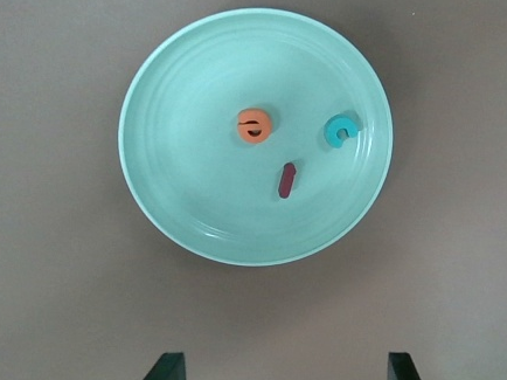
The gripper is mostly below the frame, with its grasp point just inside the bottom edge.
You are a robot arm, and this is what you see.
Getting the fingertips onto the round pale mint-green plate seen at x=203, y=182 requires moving 7.8 centimetres left, 5.8 centimetres up and 19.9 centimetres forward.
